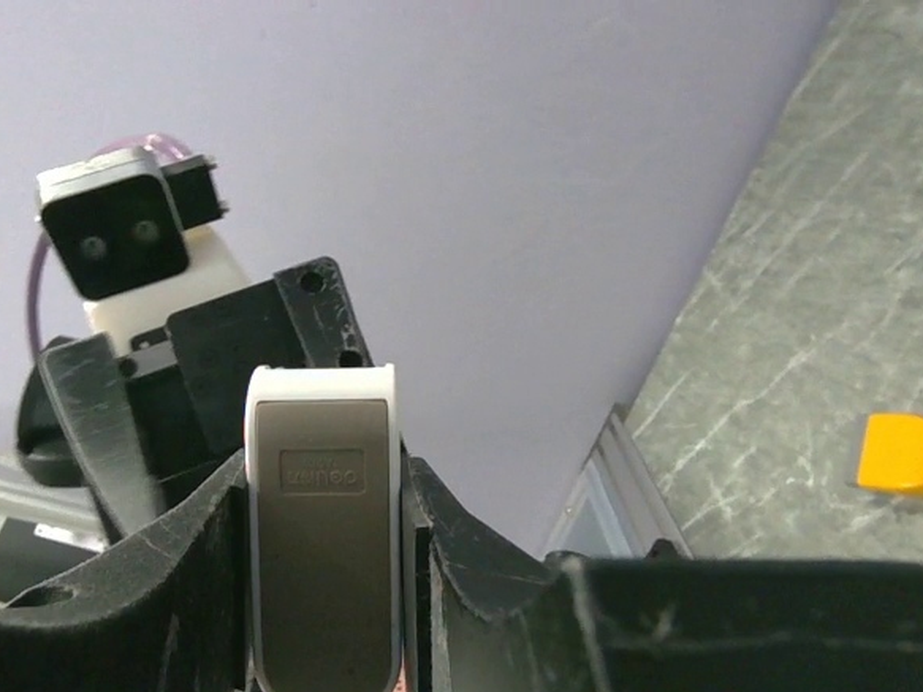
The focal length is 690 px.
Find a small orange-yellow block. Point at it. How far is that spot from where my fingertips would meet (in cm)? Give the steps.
Where the fingertips would meet: pixel (335, 463), depth ~ 14.9 cm
Small orange-yellow block: pixel (911, 455), depth ~ 35.8 cm
Ahead = object depth - fingertip depth = 35.8 - 14.9 = 20.9 cm
Right of the fingertips ~ 29.5 cm
Down from the fingertips ~ 2.3 cm
Total distance = sqrt(ahead**2 + right**2 + down**2) = sqrt(20.9**2 + 29.5**2 + 2.3**2) = 36.2 cm
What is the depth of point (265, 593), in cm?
12.2
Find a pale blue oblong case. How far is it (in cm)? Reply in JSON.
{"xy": [325, 547], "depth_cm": 12.1}
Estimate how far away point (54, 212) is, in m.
0.216
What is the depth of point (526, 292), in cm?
69.7
